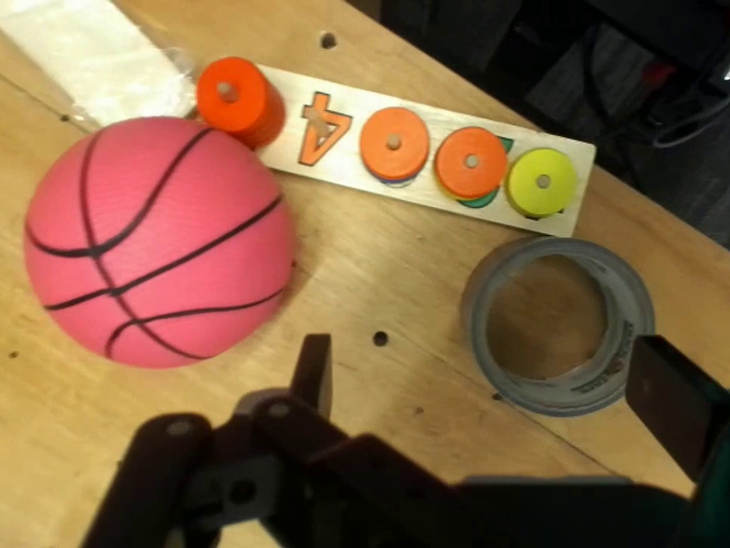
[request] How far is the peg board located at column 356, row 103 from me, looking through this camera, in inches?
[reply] 12.1
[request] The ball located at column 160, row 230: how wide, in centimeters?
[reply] 11.1
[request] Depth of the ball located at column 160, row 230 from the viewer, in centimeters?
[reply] 21.9
